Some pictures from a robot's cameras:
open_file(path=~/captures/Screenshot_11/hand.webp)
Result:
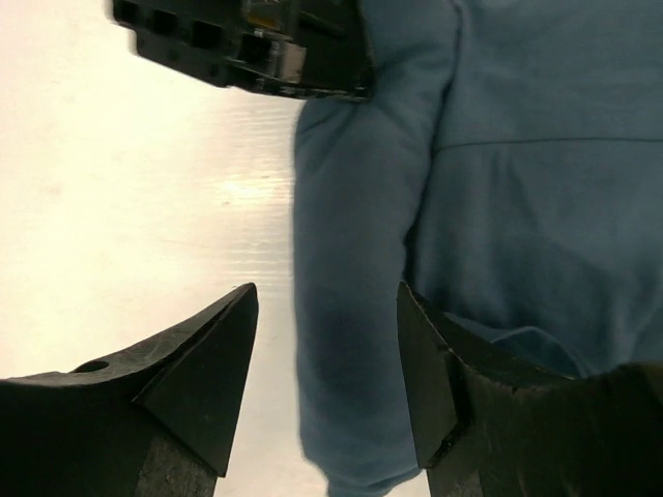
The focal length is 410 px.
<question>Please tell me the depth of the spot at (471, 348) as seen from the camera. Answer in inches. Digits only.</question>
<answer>3.5</answer>
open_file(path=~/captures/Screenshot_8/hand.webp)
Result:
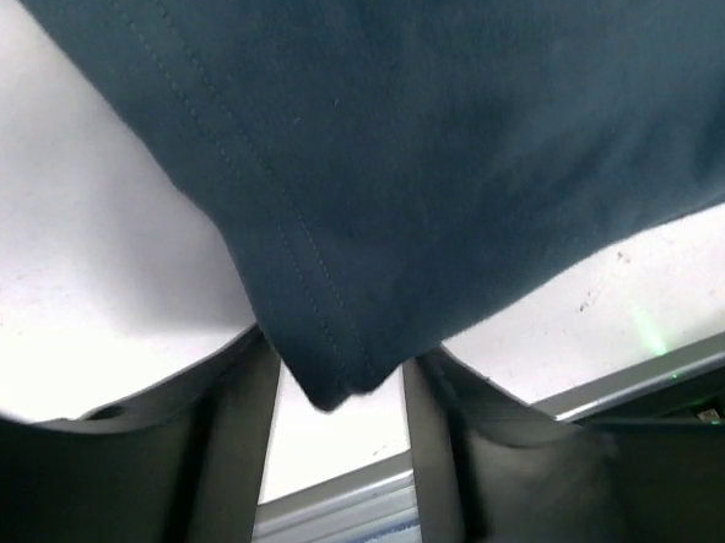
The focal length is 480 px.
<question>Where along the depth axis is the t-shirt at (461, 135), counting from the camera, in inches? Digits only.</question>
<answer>4.2</answer>
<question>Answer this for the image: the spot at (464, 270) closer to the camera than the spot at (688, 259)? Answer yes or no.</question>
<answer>yes</answer>
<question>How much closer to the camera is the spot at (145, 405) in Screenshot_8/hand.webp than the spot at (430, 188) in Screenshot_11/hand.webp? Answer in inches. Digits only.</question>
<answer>5.1</answer>
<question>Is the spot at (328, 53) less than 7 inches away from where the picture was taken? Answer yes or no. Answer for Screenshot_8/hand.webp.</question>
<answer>yes</answer>
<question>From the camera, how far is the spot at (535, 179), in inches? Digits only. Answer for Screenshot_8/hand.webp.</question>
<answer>4.5</answer>
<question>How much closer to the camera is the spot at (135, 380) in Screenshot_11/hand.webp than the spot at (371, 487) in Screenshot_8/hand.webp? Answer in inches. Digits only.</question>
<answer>7.0</answer>
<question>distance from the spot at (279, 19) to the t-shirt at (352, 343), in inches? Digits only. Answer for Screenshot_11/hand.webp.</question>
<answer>5.2</answer>
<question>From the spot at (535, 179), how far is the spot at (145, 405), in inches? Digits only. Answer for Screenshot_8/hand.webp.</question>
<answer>3.8</answer>
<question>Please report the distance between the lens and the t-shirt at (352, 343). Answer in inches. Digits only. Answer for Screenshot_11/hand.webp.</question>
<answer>7.3</answer>
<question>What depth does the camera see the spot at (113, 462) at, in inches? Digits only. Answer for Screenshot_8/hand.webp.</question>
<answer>2.0</answer>
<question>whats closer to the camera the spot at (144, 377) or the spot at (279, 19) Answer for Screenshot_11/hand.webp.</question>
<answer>spot at (144, 377)</answer>
